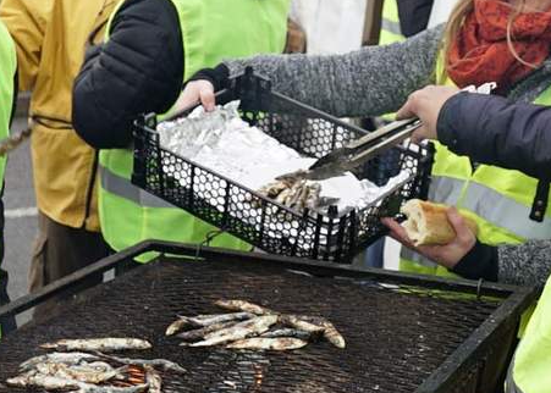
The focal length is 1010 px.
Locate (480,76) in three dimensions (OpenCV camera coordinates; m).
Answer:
(0.52, -0.30, 2.50)

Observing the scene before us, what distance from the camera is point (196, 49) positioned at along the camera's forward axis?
123 inches

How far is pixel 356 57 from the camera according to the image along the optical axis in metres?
2.94

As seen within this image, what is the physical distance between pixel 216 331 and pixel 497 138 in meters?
0.74

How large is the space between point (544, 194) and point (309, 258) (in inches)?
23.0

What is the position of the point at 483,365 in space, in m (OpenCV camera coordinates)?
(0.43, 0.35, 2.07)

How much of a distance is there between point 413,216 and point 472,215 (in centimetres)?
22

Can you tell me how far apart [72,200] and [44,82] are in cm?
48

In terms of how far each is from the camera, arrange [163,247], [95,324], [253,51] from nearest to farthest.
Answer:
[95,324], [163,247], [253,51]

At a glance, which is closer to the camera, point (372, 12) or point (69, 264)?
point (69, 264)

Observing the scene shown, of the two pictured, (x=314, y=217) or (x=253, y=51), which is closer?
(x=314, y=217)

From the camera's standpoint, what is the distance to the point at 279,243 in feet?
8.03

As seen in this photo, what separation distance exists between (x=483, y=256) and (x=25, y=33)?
2.30m

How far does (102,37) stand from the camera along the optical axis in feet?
12.7

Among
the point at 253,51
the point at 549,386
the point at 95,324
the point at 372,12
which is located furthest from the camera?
the point at 372,12

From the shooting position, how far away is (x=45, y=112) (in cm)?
400

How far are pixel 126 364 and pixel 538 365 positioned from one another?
81cm

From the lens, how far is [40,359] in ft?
6.51

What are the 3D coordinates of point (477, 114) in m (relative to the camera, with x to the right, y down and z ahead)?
(0.45, -0.19, 2.24)

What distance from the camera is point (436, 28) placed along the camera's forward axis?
2.93 meters

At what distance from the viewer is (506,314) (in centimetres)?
215

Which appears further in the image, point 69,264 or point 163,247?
point 69,264

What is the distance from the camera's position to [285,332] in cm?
207
